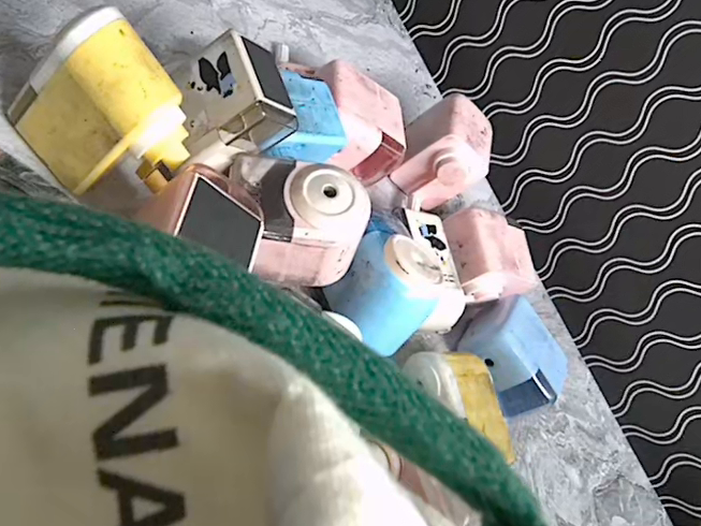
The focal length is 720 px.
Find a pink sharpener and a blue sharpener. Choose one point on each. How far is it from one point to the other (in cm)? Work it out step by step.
Pink sharpener: at (495, 271), depth ≈ 61.8 cm
Blue sharpener: at (510, 338), depth ≈ 59.1 cm
Difference in the image plane ≈ 5.2 cm
Depth difference = 61.8 − 59.1 = 2.7 cm
Straight-line distance = √(difference in the image plane² + depth difference²) = √(5.2² + 2.7²) = 5.9 cm
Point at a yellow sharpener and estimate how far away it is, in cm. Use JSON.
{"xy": [95, 114], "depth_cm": 37.3}
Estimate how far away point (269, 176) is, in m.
0.433
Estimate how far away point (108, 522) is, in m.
0.097
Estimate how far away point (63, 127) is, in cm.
38.7
